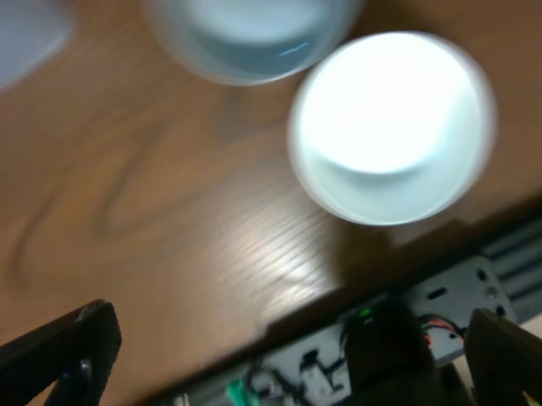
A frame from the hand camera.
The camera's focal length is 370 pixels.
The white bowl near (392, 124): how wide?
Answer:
Roughly 15.0 centimeters.
